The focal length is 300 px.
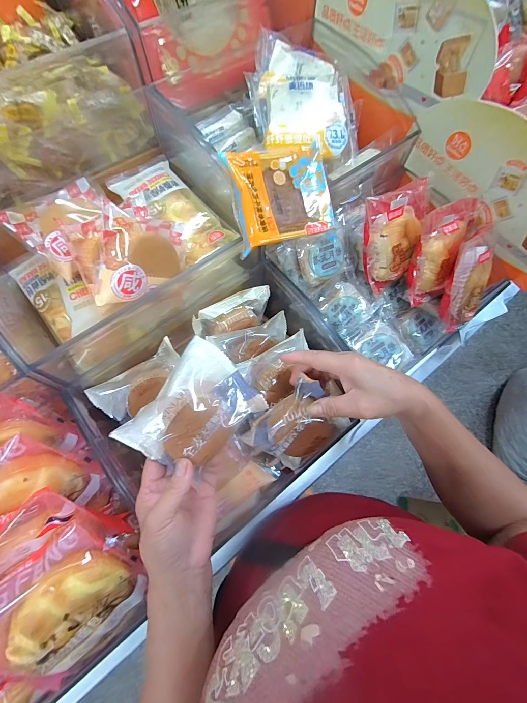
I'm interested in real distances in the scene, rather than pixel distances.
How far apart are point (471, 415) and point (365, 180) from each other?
1.238 meters

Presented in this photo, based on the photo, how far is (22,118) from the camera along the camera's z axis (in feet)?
1.159

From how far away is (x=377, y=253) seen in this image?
40.6cm

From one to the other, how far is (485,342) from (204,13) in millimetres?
1553

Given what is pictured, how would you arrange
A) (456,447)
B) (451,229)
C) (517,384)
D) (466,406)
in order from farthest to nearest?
1. (466,406)
2. (517,384)
3. (451,229)
4. (456,447)

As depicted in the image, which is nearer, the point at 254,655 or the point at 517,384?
the point at 254,655

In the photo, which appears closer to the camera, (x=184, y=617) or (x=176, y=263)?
(x=184, y=617)

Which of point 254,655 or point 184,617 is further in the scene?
point 184,617

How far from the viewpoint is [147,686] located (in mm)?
257

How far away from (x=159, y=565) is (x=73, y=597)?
78mm

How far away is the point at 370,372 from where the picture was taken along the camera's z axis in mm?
305

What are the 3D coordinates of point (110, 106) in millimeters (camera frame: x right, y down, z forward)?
(-199, -319, 394)

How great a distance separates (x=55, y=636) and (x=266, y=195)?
460 millimetres

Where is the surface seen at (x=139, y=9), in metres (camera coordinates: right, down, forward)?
(-0.162, -0.445, 0.394)

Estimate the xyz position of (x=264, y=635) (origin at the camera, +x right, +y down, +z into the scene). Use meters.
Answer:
(0.001, 0.198, 0.211)

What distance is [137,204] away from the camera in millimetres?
364

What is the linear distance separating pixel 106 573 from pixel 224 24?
0.720 meters

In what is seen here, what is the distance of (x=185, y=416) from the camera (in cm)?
29.2

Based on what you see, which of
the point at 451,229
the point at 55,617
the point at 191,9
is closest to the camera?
the point at 55,617

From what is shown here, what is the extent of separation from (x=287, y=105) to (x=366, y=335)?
326 millimetres

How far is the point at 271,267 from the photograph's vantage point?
41.7 centimetres

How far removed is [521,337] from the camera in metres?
1.429

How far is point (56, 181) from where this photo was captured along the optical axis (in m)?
0.422
